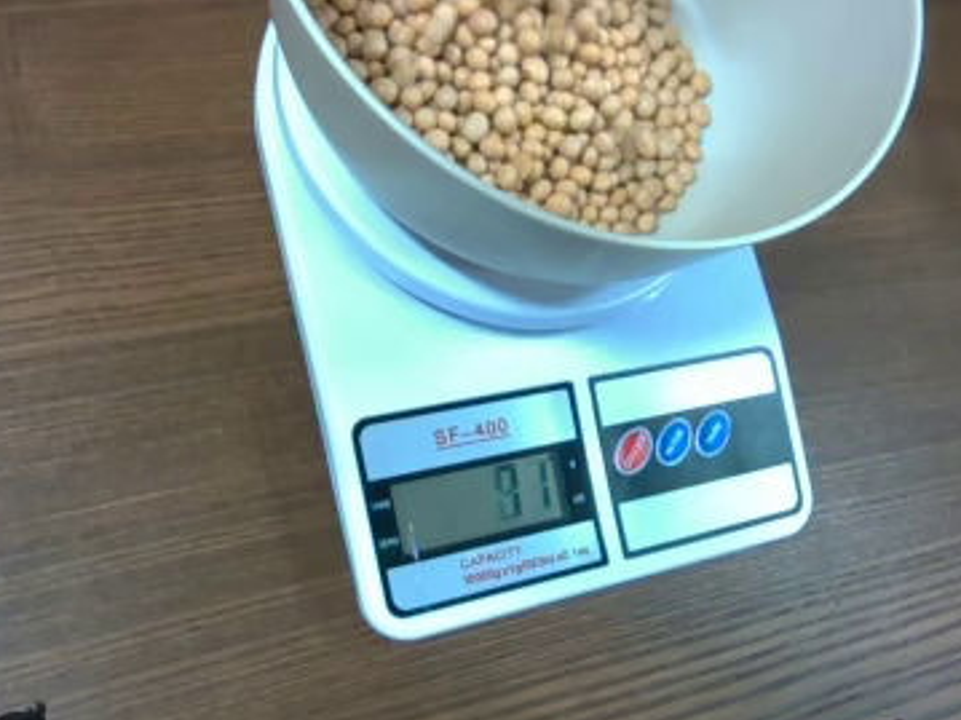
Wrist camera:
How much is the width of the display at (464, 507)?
2.0 cm
